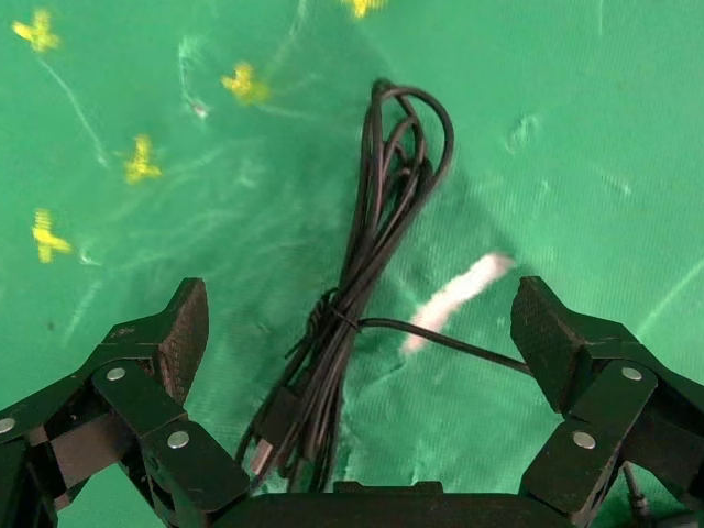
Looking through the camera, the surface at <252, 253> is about 15.6 centimeters away.
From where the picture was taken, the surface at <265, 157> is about 15.7 centimeters away.
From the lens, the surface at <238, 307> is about 15.5 centimeters away.
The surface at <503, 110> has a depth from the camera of 16.4 centimeters.
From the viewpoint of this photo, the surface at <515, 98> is 16.5 centimeters away.
